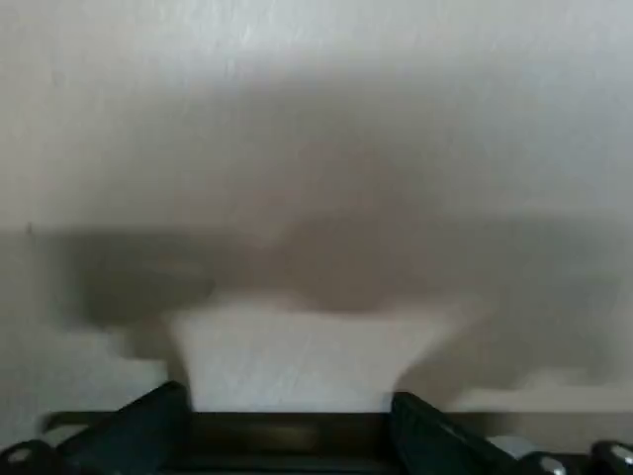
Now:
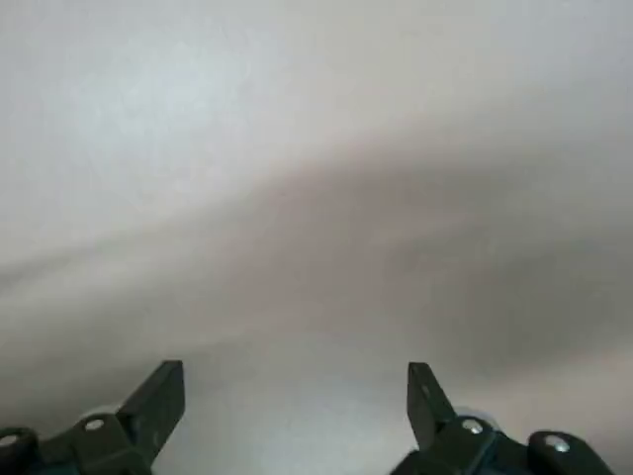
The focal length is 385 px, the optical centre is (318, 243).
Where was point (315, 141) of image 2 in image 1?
out of view
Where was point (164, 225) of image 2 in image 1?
out of view
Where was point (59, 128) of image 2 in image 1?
out of view
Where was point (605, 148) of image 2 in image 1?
out of view
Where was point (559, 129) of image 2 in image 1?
out of view
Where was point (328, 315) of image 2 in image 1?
out of view
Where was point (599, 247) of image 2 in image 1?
out of view
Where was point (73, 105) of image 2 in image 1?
out of view
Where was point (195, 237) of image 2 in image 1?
out of view
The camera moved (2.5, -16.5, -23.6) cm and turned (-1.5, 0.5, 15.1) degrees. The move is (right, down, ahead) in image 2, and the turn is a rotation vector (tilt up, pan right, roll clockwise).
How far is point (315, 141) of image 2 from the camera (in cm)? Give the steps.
Match in image 1: out of view, so can't triangulate
Depth ≈ 27.9 cm
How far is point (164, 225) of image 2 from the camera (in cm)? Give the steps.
Match in image 1: out of view, so can't triangulate
Depth ≈ 29.6 cm
